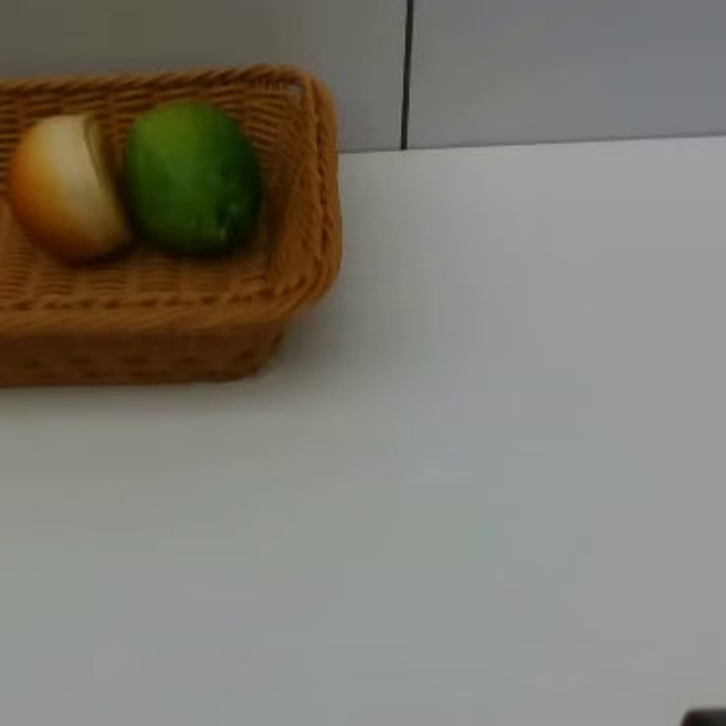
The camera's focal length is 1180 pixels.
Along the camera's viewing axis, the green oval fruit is 547 millimeters out.
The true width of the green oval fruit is 63 millimeters.
